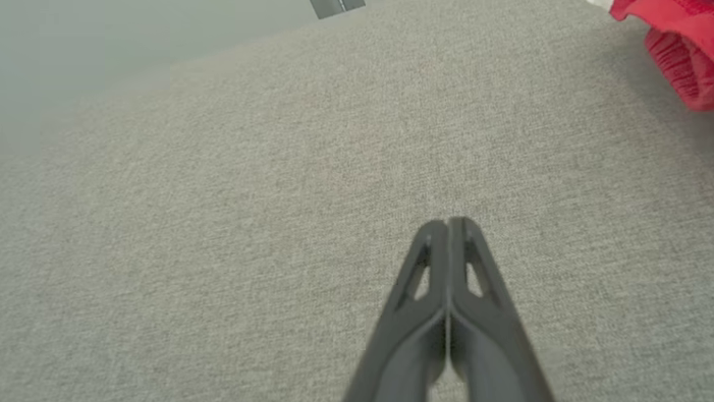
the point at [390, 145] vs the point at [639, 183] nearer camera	the point at [639, 183]
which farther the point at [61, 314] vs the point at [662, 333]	the point at [61, 314]
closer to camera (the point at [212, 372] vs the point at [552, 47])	the point at [212, 372]
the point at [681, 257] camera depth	15 cm
